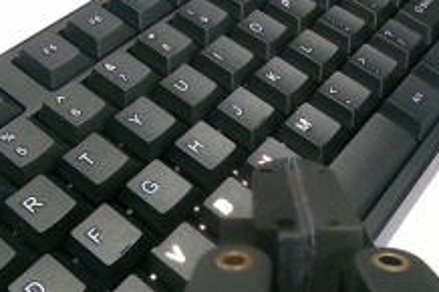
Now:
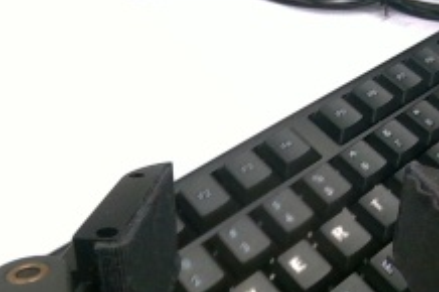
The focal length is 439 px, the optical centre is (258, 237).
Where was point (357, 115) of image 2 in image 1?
[73, 50]
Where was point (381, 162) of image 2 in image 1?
[100, 104]
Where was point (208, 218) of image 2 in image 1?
out of view
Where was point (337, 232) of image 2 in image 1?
[28, 203]
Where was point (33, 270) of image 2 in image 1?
on the gripper
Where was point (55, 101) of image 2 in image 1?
out of view
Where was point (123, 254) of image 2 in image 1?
moved
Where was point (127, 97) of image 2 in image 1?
out of view
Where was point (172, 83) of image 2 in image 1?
out of view
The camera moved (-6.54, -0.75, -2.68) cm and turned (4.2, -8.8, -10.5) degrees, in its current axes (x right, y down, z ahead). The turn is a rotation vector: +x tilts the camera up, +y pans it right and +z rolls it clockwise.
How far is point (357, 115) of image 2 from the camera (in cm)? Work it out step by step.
Match in image 1: (73, 50)
Lens distortion: small
Without the rotation = (73, 50) rotated by (-4.2, 8.8, 10.5) degrees = (183, 72)
Parallax in x = 183 − 357 = -174 px
Pixels from centre = 183 − 258 = -75 px
Depth = (focal length × move right − pixels from centre × move ahead) ÷ parallax = (439 × (-6.54) − (-75) × (-2.68)) ÷ (-174) = (-2871.06 − 201) ÷ (-174) = -3072.06 ÷ (-174) = 17.7 cm
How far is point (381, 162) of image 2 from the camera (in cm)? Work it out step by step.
Match in image 1: (100, 104)
Lens distortion: small
Without the rotation = (100, 104) rotated by (-4.2, 8.8, 10.5) degrees = (197, 124)
Parallax in x = 197 − 381 = -184 px
Pixels from centre = 197 − 258 = -61 px
Depth = (focal length × move right − pixels from centre × move ahead) ÷ parallax = (439 × (-6.54) − (-61) × (-2.68)) ÷ (-184) = (-2871.06 − 163.48) ÷ (-184) = -3034.54 ÷ (-184) = 16.5 cm
